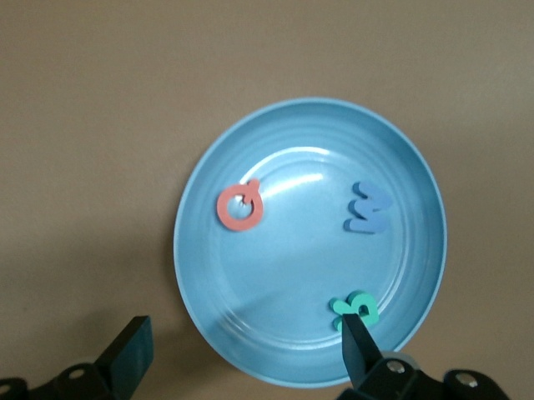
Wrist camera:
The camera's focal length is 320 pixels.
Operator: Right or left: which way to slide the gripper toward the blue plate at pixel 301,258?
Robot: right
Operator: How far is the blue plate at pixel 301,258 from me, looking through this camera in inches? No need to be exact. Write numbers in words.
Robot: nine inches
